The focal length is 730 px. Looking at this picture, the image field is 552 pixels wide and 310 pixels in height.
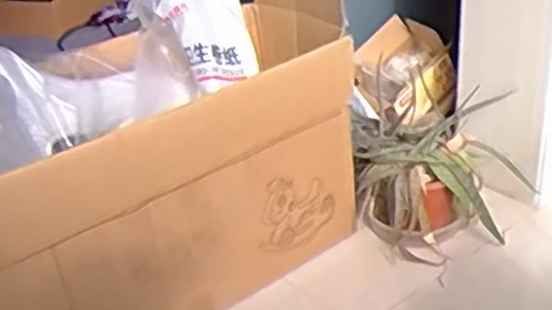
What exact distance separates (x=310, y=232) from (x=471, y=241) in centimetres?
35.0

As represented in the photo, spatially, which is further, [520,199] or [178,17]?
[520,199]

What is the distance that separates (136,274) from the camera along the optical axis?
130.1 centimetres

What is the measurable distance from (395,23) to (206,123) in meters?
0.875

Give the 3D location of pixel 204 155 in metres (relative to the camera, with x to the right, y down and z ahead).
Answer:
(-0.121, 0.000, 1.263)

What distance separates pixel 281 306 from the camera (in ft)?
4.639

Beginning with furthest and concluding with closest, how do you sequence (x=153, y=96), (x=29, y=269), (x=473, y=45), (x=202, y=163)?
1. (x=473, y=45)
2. (x=153, y=96)
3. (x=202, y=163)
4. (x=29, y=269)

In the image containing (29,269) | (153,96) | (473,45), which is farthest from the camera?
(473,45)

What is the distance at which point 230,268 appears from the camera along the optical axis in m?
1.444

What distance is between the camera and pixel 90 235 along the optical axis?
3.905 ft

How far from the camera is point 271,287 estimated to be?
151.7cm

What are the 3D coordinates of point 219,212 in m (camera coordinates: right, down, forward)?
(-0.104, 0.106, 1.363)

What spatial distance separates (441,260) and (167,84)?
2.225 ft

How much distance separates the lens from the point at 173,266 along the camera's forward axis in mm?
1350

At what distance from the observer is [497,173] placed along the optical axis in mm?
1666

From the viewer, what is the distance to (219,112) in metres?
1.233

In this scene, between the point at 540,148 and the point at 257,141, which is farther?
the point at 540,148

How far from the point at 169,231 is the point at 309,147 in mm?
324

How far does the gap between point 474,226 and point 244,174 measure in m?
0.551

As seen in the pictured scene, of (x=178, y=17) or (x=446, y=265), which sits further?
(x=446, y=265)

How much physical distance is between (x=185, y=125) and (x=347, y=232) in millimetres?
553

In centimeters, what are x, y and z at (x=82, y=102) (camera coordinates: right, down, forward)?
(-35.6, -9.6, 137.7)

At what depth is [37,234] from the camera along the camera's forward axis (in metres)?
1.118
